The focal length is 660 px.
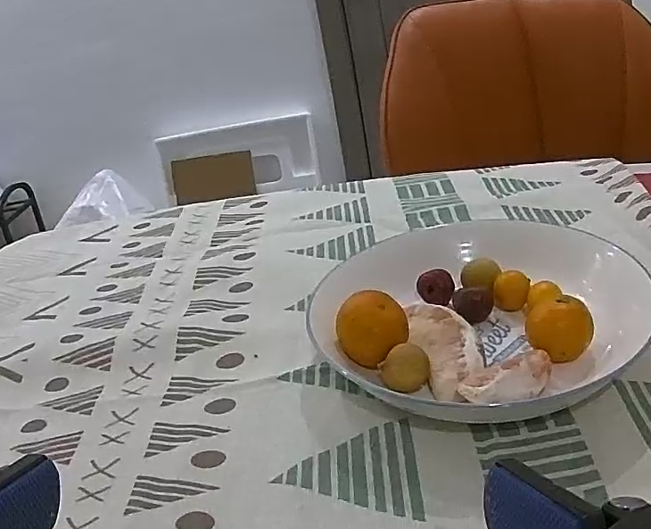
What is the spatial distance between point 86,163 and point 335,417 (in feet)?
5.897

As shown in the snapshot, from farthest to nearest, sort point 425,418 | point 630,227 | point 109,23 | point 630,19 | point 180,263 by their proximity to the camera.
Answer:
point 109,23 → point 630,19 → point 180,263 → point 630,227 → point 425,418

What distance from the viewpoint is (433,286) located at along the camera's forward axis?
1.392ft

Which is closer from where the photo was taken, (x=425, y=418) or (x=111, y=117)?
(x=425, y=418)

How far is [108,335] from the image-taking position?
45.7cm

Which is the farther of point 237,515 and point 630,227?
point 630,227

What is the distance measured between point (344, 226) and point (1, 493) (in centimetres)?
48.1

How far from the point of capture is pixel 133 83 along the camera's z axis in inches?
72.03

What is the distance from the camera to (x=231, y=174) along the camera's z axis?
1.879 meters

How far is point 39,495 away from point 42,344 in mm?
379

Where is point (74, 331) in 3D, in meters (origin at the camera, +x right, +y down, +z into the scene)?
(-0.189, 0.049, 0.476)

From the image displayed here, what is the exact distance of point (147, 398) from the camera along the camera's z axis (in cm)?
39.5

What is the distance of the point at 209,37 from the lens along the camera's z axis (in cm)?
176.7

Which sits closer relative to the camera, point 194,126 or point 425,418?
point 425,418

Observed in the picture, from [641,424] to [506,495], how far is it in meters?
0.225

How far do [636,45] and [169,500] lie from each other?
0.847 m

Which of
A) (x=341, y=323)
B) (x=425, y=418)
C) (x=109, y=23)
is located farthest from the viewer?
(x=109, y=23)

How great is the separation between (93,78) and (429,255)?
1.661 meters

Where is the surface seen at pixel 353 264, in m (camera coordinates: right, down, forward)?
(0.018, 0.000, 0.436)

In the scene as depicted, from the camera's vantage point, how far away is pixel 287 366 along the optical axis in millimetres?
401

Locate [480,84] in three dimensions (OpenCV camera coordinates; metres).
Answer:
(0.210, -0.243, 0.861)

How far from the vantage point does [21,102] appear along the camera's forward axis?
6.114ft

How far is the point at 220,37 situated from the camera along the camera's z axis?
1765 millimetres
